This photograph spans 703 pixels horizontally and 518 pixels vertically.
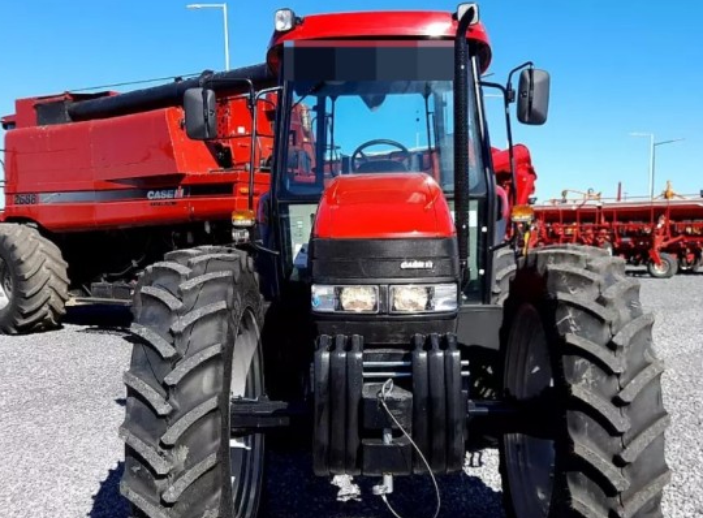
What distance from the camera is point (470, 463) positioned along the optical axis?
4.66m

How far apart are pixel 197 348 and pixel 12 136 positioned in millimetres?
9721

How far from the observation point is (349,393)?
282 cm

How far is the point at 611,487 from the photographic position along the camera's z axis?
2.61m

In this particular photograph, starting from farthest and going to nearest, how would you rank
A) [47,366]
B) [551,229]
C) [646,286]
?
[551,229], [646,286], [47,366]

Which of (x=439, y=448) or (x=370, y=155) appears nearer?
(x=439, y=448)

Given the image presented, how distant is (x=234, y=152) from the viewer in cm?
986

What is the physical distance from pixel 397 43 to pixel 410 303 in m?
1.63

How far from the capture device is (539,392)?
3323mm

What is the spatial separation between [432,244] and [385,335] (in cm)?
43

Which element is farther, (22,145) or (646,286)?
(646,286)

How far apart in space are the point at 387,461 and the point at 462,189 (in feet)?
3.99

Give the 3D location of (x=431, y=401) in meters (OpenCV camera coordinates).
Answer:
(0.31, 0.55, 2.80)

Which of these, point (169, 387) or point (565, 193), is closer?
point (169, 387)

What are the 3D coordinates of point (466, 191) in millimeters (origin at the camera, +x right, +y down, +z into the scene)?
(504, -292, 3194)

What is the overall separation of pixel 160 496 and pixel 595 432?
1621 millimetres

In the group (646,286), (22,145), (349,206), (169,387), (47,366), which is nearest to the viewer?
(169,387)

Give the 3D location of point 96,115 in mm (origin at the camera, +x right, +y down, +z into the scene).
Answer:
(-3676, -2074, 10815)

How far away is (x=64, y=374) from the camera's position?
785 cm

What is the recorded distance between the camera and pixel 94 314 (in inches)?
506

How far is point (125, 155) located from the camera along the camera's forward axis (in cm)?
985

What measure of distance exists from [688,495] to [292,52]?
3.40m

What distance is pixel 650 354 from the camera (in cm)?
280
